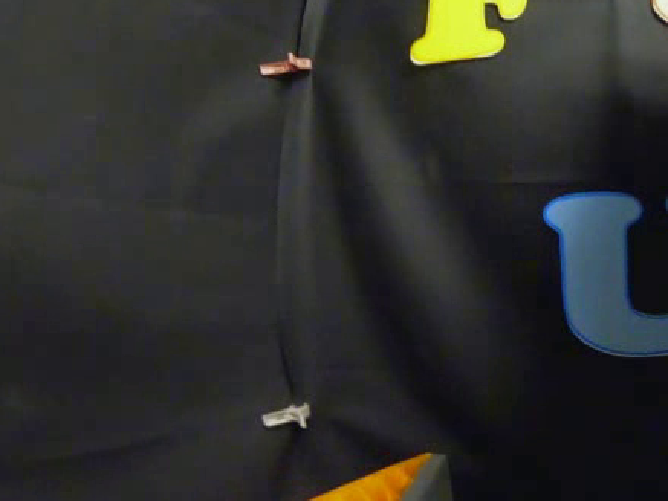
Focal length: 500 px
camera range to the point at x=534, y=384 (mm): 759
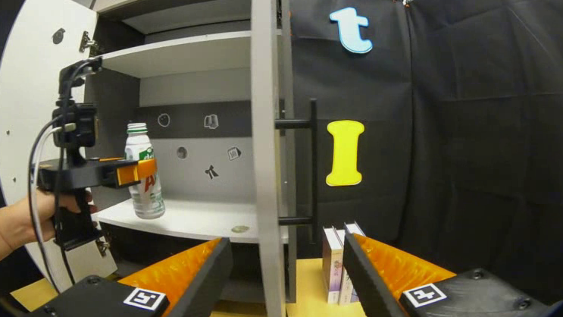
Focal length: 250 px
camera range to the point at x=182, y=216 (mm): 577
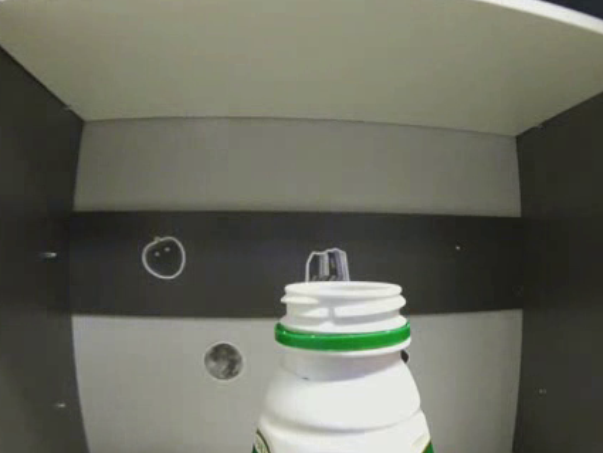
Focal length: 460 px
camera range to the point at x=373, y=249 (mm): 471
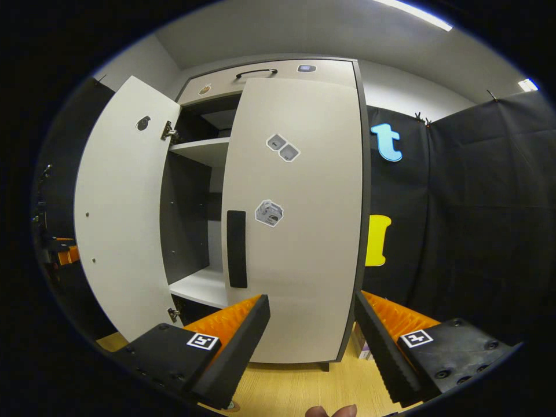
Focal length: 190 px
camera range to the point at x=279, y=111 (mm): 326
